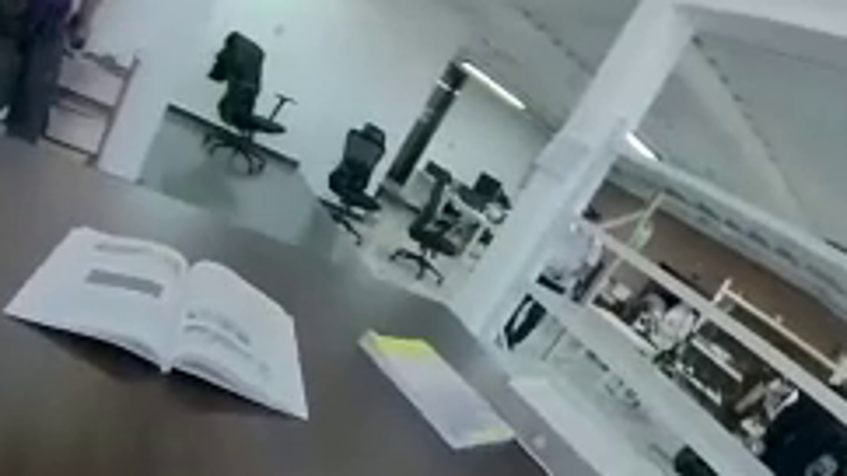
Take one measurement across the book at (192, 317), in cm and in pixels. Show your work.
Physical span ~ 36.2 cm
Opposite edges: (43, 264), (297, 355)
Span in the image = sqrt((297 - 43)**2 + (355 - 264)**2) = 270 px
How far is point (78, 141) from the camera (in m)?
2.489
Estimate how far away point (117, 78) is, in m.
2.434
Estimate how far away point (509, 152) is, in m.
6.004
